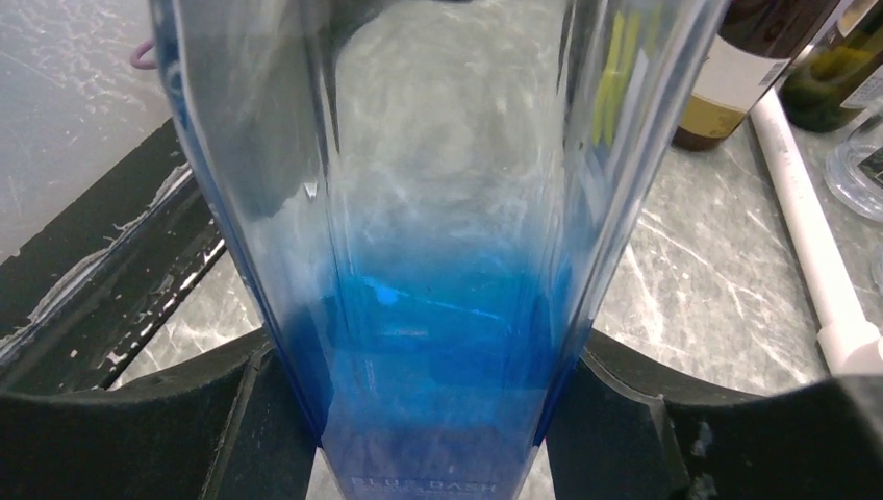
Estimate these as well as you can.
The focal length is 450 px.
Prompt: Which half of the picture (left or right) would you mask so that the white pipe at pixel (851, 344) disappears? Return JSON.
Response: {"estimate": "right"}

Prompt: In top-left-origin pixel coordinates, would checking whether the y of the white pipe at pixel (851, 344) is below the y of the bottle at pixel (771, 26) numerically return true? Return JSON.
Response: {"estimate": "no"}

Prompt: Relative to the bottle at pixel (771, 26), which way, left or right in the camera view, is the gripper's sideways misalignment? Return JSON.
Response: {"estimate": "left"}

